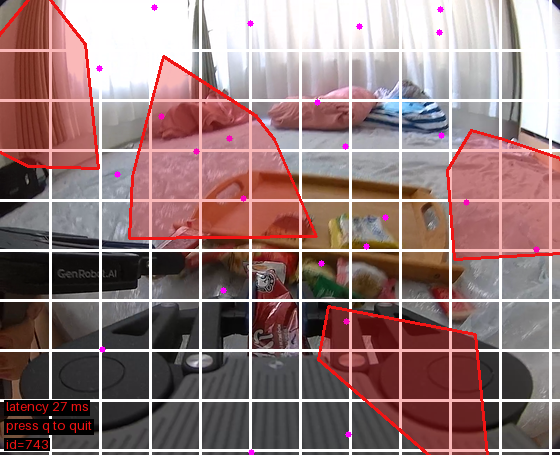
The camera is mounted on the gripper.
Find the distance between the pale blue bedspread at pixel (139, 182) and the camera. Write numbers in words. Sixty-three centimetres
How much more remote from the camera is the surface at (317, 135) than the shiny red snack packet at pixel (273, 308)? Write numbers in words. Ninety-three centimetres
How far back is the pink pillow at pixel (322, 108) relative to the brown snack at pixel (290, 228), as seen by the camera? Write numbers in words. Seventy-nine centimetres
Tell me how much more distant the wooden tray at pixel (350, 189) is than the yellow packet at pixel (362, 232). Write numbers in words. Seventeen centimetres
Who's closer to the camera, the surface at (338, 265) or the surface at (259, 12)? The surface at (338, 265)
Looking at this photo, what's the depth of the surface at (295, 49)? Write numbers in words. One hundred fifty-two centimetres
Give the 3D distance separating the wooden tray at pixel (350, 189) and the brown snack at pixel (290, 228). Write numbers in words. Twenty centimetres
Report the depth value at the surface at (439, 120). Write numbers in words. One hundred ten centimetres
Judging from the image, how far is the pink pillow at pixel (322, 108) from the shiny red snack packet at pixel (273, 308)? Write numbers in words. One hundred nineteen centimetres
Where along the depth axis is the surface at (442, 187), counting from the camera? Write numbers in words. Fifty-one centimetres
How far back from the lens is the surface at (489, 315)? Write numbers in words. Seventeen centimetres
